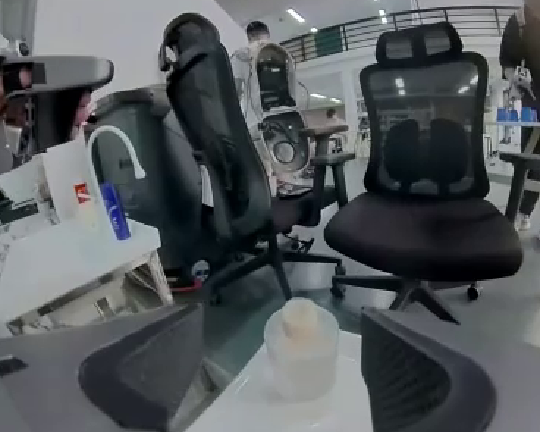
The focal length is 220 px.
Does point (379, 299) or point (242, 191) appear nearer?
point (242, 191)

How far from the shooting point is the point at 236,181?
2.535 ft

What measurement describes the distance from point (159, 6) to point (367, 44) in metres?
5.091

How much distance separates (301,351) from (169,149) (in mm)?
1068

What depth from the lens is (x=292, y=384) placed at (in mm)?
179

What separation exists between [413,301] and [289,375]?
2.563 feet

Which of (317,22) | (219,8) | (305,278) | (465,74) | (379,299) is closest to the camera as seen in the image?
(465,74)

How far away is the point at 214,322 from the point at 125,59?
8.304ft

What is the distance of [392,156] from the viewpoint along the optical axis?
812 mm

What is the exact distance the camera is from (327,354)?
17.6 centimetres

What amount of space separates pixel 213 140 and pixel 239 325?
747mm

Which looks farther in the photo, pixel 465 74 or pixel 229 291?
pixel 229 291

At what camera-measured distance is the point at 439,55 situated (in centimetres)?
60.5

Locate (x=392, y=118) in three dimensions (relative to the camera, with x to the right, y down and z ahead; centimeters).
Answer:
(50.6, -39.7, 78.3)

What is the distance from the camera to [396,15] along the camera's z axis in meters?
3.761

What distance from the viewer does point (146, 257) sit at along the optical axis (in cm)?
61.7

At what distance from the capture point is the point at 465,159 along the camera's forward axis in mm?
639

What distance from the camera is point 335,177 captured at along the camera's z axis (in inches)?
29.44

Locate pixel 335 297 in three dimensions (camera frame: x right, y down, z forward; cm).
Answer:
(30.0, 38.0, 97.4)

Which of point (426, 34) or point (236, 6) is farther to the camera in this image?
point (236, 6)

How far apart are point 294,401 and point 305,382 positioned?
0.120ft

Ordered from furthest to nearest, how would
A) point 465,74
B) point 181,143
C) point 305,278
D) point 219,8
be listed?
point 219,8, point 305,278, point 181,143, point 465,74

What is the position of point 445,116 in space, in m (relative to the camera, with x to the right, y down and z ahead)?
(0.671, -0.368, 0.654)
